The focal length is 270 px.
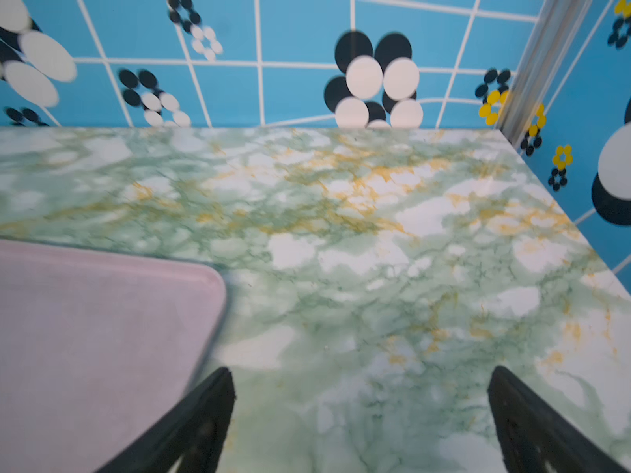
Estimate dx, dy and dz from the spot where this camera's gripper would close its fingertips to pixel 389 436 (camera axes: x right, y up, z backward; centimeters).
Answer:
(3.1, -6.6, -6.4)

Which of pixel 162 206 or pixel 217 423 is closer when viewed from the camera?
pixel 217 423

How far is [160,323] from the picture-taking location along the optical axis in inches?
8.55

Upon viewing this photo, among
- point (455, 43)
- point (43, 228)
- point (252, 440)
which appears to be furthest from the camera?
point (455, 43)

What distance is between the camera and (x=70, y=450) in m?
0.174

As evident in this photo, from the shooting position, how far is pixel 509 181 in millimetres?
302

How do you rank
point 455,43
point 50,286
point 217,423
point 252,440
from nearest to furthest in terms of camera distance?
point 217,423
point 252,440
point 50,286
point 455,43

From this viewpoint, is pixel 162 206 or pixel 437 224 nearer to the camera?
pixel 437 224

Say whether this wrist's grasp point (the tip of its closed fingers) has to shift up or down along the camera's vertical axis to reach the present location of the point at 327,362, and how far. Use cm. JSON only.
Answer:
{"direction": "down", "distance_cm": 3.5}

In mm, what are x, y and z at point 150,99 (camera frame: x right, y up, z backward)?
(-245, 194, -438)

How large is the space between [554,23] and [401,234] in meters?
0.351

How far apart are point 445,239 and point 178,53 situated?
42.3 centimetres

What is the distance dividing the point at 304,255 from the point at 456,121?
1.211 feet

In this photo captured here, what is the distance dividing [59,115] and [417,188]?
543 mm

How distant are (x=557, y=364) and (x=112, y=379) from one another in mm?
308

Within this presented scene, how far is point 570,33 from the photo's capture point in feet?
0.990

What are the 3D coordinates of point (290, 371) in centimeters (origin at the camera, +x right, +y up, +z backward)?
(-1.5, -8.7, -18.9)

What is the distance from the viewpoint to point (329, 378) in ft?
0.601

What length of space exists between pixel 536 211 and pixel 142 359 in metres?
0.387

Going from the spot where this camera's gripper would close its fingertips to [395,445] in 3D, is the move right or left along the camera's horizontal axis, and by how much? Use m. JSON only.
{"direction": "right", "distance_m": 0.034}

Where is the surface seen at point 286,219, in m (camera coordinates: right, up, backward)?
(-0.027, 0.017, -0.283)

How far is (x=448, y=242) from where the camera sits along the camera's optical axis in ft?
0.814

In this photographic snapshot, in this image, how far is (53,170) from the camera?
357 millimetres

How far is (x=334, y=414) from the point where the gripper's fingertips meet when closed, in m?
0.094

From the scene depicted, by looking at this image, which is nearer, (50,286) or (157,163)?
(50,286)

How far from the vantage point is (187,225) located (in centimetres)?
28.5

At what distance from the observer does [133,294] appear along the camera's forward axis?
23.6 centimetres
